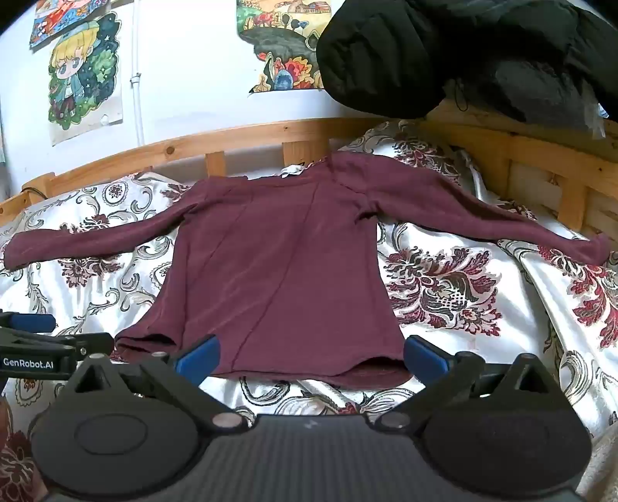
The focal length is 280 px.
**I want the depth gap: how far behind the floral satin bedspread near (444, 293) is point (136, 203)? (Unit: centimetres) Roughly is fine.**
22

**What's the distance between point (251, 236) and the wooden bed rail near (247, 135)? (Unit: centimetres) Roughly is fine.**
32

**How far does the camera sit from the wooden bed rail near (247, 135)? (Unit: centimetres) Roughly is fine.**
62

**whats closer to the camera point (381, 108) or point (219, 79)**
point (381, 108)

**Who's closer to the camera, point (199, 254) or point (513, 319)?**
point (513, 319)

